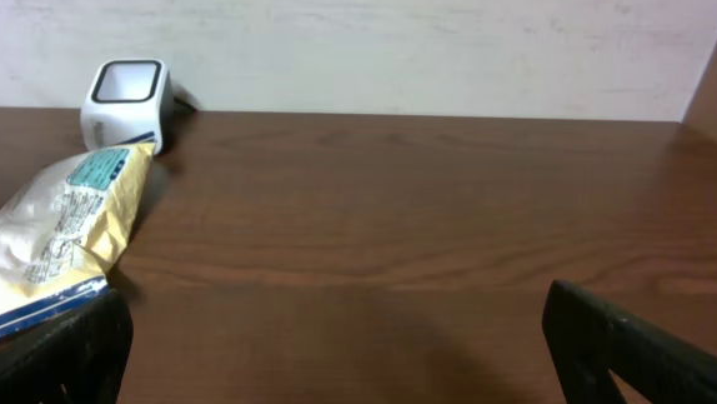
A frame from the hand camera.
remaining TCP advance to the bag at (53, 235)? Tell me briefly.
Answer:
About 18.6cm along the axis.
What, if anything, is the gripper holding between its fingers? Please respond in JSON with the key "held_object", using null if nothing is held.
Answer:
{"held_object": null}
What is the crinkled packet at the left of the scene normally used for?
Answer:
Packaging and storing a product.
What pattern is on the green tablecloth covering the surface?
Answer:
No tablecloth; the surface is bare brown wood-grain.
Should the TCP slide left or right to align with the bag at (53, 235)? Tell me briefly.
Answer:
Left for the bag at (53, 235).
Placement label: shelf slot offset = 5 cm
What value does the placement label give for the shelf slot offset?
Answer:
The shelf slot offset is given as 5 cm.
